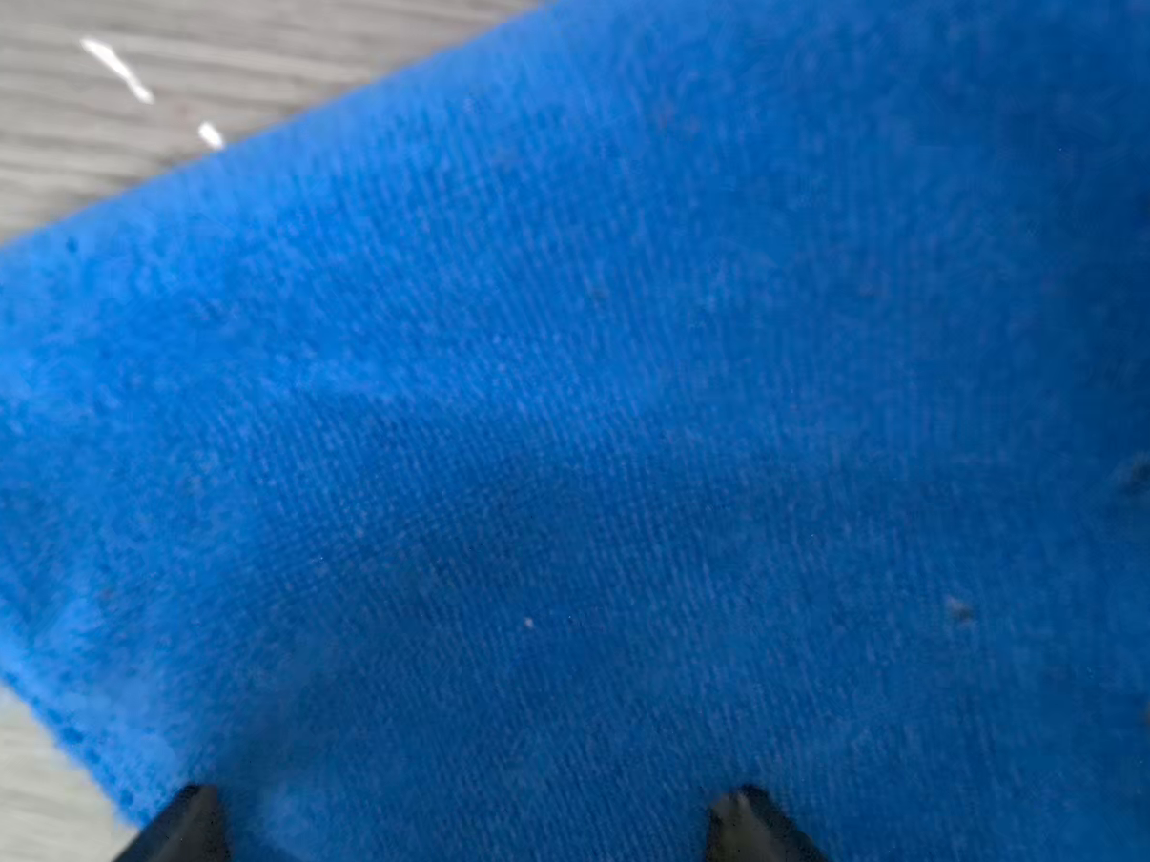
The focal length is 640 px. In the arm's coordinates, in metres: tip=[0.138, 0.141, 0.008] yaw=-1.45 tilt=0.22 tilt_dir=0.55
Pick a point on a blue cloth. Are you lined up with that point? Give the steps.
Blue cloth: at (709, 400)
Where the gripper would land: (498, 813)
Error right in the image: about 0.024 m
Error up in the image: about 0.059 m
Image right, in the arm's axes = (cos(yaw), sin(yaw)) = (cos(-1.45), sin(-1.45)) = (0.121, -0.993)
Image up, in the arm's axes = (-sin(yaw), cos(yaw)) = (0.993, 0.121)
Move = error right * image right + error up * image up = 0.024 * (0.121, -0.993) + 0.059 * (0.993, 0.121) = (0.061, -0.017) m
Goal = tip + move = (0.138, 0.141) + (0.061, -0.017) = (0.199, 0.124) m
Length of the move = sqrt(0.061^2 + (-0.017)^2) = 0.063 m
Lined up (within 0.02 m)? 0.063 >= 0.02, so no
